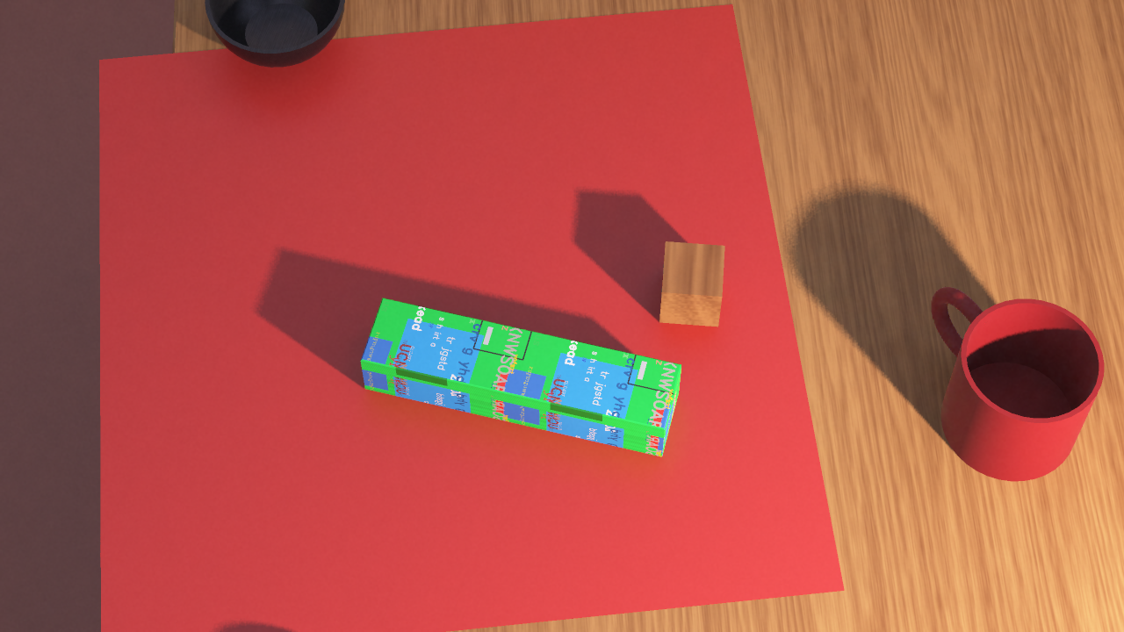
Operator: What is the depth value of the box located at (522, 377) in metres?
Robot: 1.26 meters.
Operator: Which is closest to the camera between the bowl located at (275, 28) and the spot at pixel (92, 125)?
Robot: The bowl located at (275, 28).
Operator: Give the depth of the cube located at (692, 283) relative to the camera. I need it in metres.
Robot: 1.30 meters.
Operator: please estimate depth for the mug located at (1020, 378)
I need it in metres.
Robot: 1.30 meters.
